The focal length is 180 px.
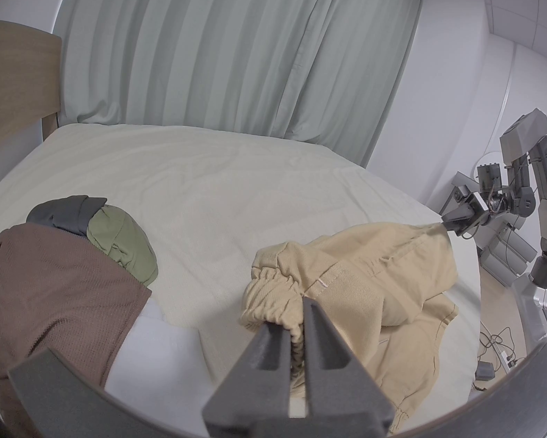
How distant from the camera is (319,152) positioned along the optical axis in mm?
1215

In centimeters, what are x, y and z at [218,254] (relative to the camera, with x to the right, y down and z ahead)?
(-8.8, 5.6, 28.2)

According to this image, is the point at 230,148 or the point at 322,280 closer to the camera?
the point at 322,280

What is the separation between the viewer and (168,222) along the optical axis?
304 mm

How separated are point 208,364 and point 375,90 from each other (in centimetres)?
218.9

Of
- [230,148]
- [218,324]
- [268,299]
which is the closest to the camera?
[268,299]

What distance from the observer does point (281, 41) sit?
850 millimetres

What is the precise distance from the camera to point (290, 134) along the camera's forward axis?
1364 millimetres

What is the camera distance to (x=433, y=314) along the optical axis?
0.727ft

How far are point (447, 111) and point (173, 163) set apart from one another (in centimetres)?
253.5

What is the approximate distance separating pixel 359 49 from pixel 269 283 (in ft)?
6.143

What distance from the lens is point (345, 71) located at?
1.130 metres

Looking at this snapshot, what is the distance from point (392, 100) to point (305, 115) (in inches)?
48.34

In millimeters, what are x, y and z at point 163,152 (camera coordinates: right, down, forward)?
(-383, -220, 546)

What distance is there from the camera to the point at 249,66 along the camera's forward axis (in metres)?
0.888

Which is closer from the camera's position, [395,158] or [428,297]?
[428,297]

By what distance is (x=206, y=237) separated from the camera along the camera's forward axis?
0.304 meters

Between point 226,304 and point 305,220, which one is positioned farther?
point 305,220

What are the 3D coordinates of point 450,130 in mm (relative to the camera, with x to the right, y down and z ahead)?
(1969, -977, 1294)

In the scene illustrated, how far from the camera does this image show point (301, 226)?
0.393m

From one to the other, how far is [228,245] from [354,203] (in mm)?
454

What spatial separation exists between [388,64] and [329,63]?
2.745ft

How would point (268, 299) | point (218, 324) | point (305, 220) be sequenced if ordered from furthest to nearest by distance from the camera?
point (305, 220) > point (218, 324) > point (268, 299)
